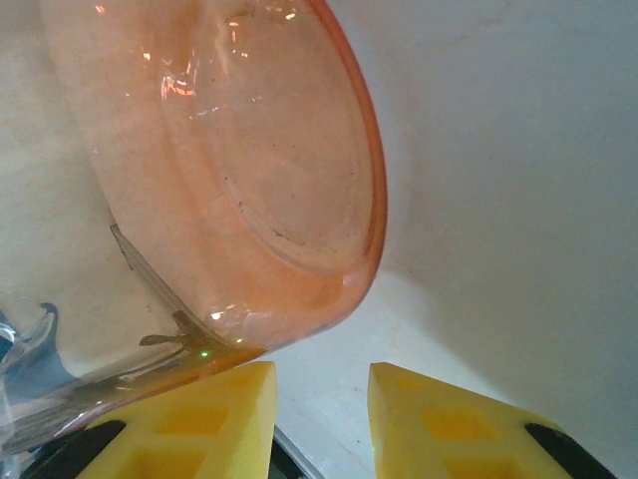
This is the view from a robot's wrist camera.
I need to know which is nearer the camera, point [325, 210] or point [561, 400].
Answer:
point [561, 400]
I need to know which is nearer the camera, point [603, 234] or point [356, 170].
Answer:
point [603, 234]
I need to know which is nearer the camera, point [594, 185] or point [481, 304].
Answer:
point [594, 185]
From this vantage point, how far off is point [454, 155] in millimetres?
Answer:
around 71 mm
